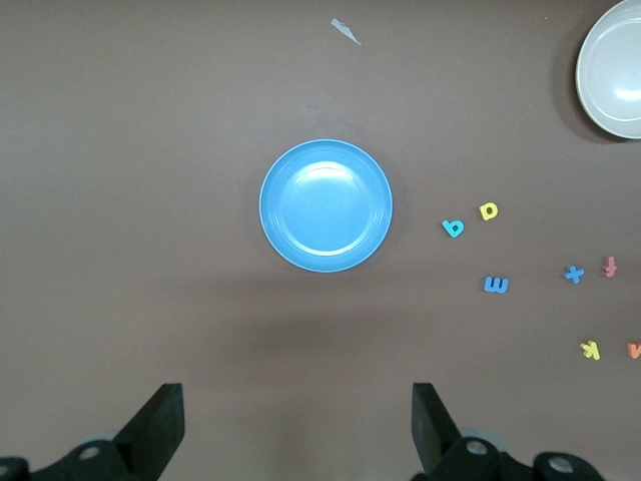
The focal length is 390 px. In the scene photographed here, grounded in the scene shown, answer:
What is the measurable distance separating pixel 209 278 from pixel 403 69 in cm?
43.4

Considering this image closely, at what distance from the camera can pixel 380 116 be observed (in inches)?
22.95

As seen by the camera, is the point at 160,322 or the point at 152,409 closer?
the point at 152,409

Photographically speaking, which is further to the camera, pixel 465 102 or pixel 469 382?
pixel 469 382

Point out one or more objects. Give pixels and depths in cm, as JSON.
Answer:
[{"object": "round blue plate", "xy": [326, 204], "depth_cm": 59.4}]

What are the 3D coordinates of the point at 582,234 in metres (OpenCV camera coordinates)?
(0.411, -0.016, 0.612)

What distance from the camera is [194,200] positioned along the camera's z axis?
59.7 centimetres

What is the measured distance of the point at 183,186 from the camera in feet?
1.949

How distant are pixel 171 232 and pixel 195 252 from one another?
47mm

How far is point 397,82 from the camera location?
22.68 inches

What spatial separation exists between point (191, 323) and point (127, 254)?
148mm

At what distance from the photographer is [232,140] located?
0.585 metres

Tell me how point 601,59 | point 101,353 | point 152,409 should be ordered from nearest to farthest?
point 152,409, point 601,59, point 101,353

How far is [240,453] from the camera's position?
2.159ft

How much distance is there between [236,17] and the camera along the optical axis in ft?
1.838

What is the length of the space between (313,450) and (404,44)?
666mm

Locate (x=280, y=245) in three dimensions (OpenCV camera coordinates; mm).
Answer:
(-65, 0, 590)

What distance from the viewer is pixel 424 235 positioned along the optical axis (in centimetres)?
60.9
